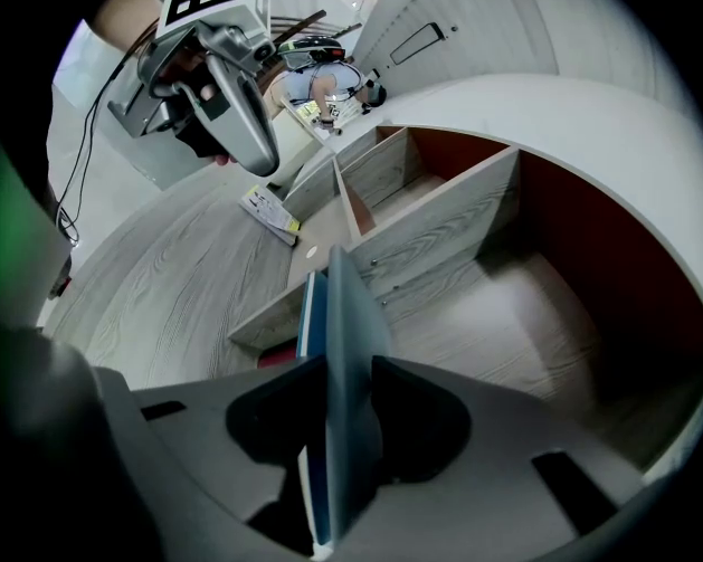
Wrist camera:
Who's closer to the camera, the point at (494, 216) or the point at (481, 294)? The point at (494, 216).
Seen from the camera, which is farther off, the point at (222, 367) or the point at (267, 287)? The point at (267, 287).
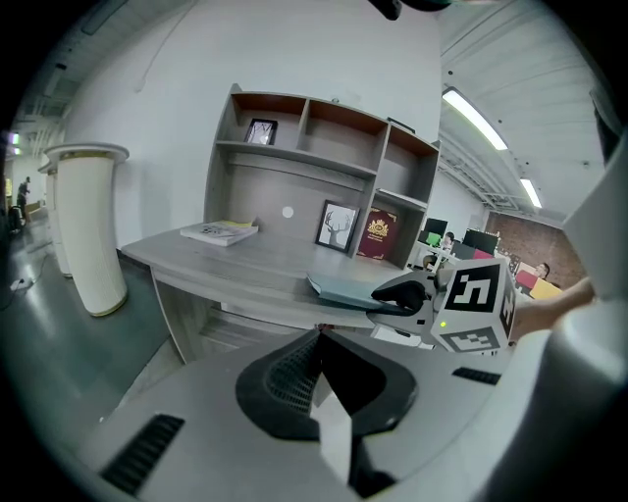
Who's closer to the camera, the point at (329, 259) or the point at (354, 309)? The point at (354, 309).
